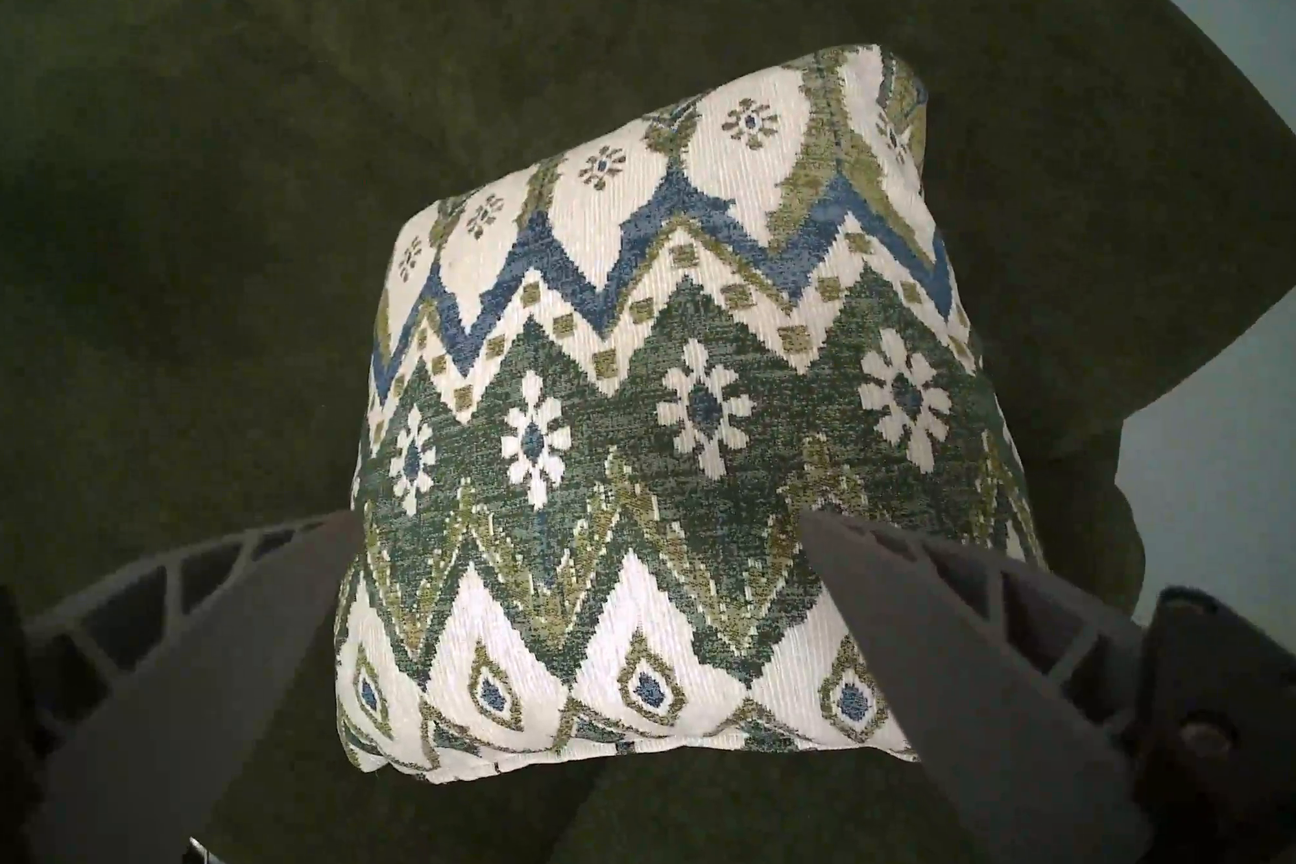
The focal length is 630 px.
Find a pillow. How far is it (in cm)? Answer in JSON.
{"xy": [690, 331], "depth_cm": 28.2}
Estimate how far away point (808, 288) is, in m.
0.279
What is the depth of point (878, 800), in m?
0.301
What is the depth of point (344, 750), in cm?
40.5
